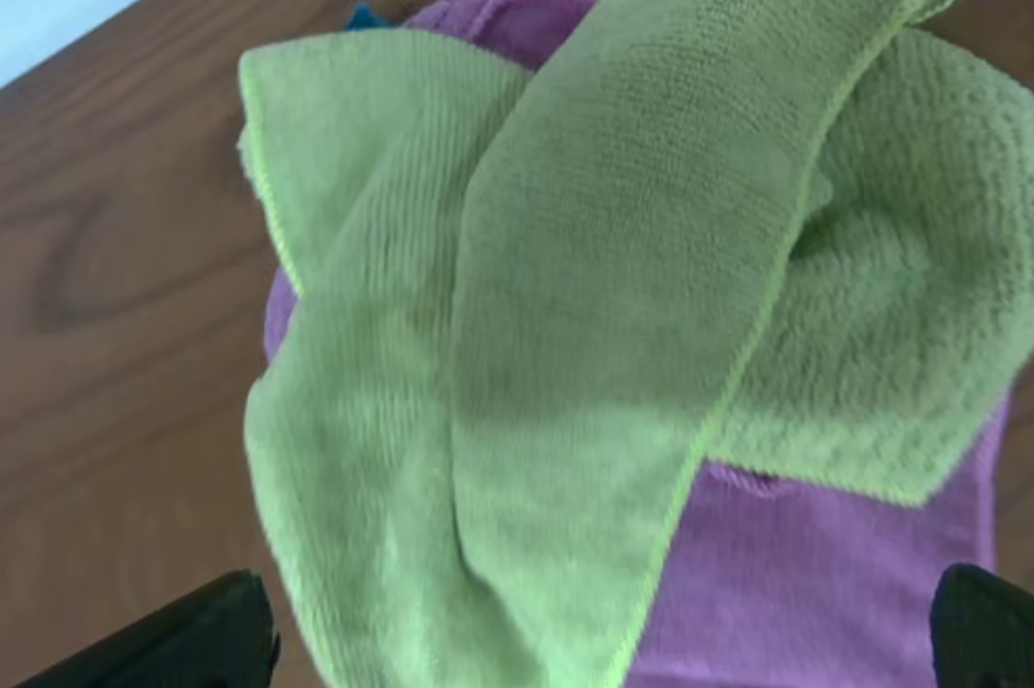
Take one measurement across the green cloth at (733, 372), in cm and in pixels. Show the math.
Physical span ≈ 16.9 cm
Opposite edges: (262, 378), (1015, 369)
Span in the image = √((1015 − 262)² + (378 − 369)²) = 753 px
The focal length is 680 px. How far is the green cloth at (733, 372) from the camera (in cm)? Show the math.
Depth = focal length × physical span / span in the image = 680 × 16.9 / 753 = 15.3 cm
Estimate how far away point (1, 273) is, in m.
0.254
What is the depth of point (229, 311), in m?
0.234
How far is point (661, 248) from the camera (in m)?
0.143
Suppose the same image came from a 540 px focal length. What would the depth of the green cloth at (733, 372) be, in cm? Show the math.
Depth = focal length × physical span / span in the image = 540 × 16.9 / 753 = 12.1 cm
